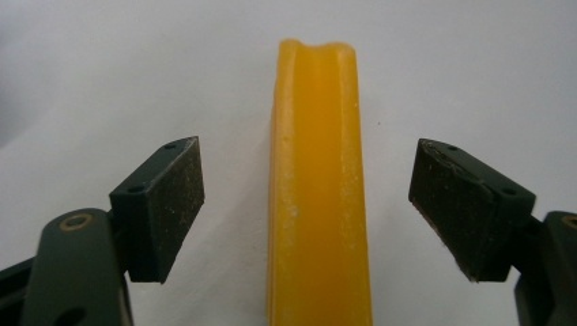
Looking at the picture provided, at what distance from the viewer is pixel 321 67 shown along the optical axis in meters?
0.11

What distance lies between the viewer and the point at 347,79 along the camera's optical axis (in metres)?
0.10

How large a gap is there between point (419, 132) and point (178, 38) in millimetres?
157

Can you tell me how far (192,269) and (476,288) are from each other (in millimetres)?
149

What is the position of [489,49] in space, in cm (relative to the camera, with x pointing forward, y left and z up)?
(19.7, -13.6, 7.6)

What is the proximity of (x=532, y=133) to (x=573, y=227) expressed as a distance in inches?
5.99

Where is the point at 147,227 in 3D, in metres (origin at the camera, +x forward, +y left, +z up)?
(0.071, 0.034, -0.016)

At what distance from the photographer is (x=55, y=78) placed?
0.17 m

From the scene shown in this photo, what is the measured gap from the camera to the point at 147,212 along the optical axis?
0.07 meters

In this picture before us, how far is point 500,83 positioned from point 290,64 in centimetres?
16.2

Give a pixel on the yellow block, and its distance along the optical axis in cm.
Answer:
(317, 189), 9.3 cm

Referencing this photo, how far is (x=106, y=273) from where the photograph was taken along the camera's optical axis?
0.06m

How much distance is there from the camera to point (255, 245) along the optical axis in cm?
15.2

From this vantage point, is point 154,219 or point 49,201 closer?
point 154,219

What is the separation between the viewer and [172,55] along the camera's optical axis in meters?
0.18

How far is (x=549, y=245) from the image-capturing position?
62 millimetres

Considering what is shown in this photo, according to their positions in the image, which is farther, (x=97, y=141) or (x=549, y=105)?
(x=549, y=105)

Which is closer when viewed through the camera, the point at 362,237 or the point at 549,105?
the point at 362,237
